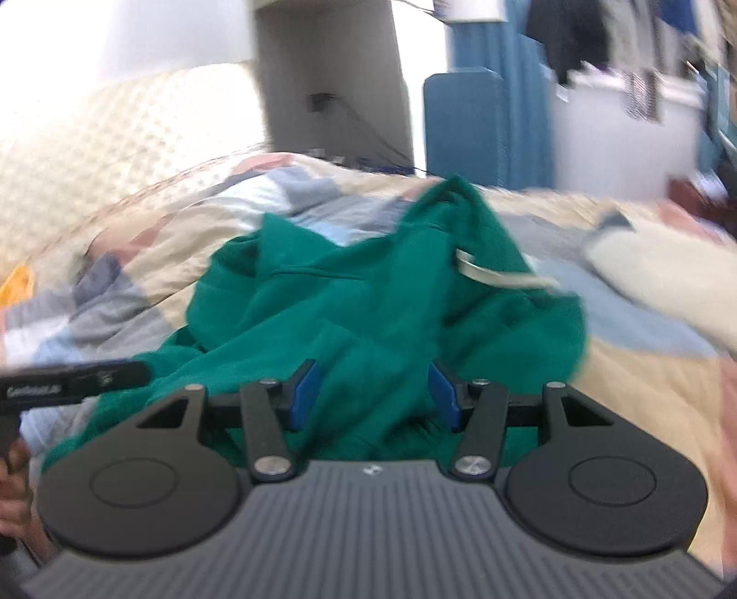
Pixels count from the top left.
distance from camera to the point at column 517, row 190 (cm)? approx. 200 cm
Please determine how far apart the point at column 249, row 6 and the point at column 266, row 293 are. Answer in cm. approx. 137 cm
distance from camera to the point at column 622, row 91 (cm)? approx. 143 cm
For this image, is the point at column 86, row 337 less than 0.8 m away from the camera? yes
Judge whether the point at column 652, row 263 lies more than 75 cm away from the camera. no
